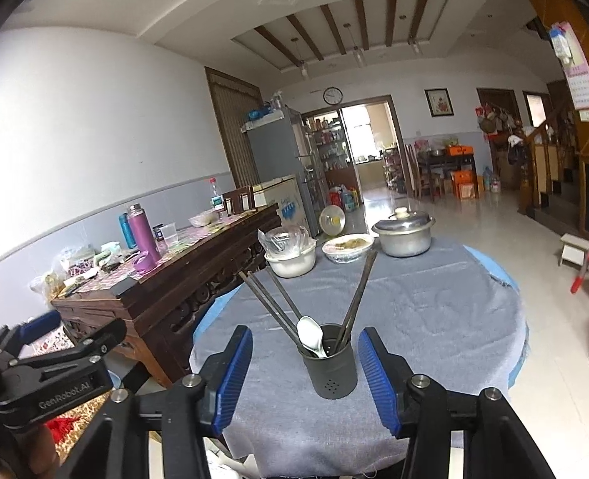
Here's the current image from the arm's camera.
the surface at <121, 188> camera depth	150cm
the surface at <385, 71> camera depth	392cm
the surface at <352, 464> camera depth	24cm
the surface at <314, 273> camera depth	84cm
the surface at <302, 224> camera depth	302cm
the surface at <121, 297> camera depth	49cm
